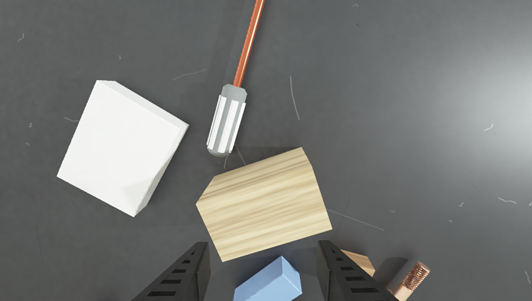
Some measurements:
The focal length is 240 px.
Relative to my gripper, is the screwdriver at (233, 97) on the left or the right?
left
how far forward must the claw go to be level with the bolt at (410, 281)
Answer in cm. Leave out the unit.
8.0
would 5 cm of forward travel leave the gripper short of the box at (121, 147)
yes
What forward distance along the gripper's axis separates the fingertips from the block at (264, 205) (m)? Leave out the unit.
0.047
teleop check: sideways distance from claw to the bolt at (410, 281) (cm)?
right: 13.3
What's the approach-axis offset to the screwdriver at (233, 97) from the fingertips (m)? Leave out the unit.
0.082
